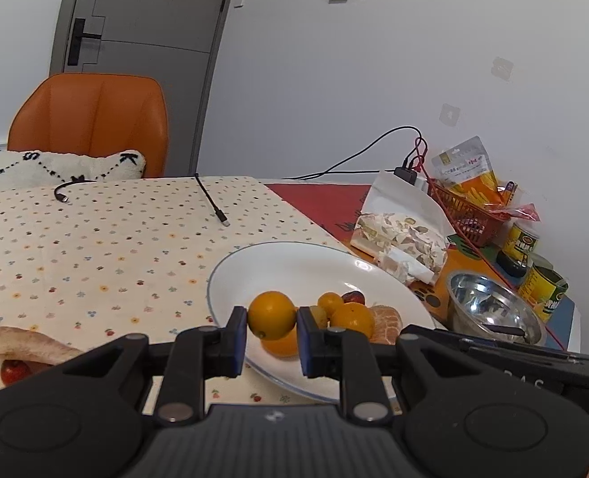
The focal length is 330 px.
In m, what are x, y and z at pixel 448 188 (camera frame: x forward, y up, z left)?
(0.760, 0.123, -0.384)

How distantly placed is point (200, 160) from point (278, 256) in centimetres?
166.2

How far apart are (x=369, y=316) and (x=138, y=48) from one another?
5.531 feet

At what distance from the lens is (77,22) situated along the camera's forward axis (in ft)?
3.442

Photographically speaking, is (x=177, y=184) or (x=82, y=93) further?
(x=82, y=93)

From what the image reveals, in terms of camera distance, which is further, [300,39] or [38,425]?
[300,39]

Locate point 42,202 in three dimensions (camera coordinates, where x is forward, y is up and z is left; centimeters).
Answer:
(36.8, 5.2, 35.3)

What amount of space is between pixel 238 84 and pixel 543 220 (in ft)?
4.644

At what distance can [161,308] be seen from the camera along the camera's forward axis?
0.272 m

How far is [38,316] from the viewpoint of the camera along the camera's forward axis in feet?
0.688

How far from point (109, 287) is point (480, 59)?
93.8 centimetres

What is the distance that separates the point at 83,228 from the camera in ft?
1.130

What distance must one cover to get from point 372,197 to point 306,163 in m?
0.803

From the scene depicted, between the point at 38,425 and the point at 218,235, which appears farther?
the point at 218,235

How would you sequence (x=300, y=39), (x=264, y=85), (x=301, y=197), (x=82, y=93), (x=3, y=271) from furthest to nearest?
(x=264, y=85)
(x=300, y=39)
(x=82, y=93)
(x=301, y=197)
(x=3, y=271)

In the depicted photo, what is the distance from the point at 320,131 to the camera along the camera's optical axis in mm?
1150

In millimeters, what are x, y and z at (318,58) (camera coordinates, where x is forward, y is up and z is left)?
(1104, 669, -96)

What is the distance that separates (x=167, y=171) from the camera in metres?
1.796

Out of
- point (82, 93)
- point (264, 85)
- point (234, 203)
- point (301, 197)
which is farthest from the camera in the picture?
point (264, 85)

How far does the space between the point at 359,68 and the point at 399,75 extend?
0.162 metres

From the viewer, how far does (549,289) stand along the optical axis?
36.9 cm

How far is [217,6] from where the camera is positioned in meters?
1.459

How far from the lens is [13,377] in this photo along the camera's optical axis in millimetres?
141
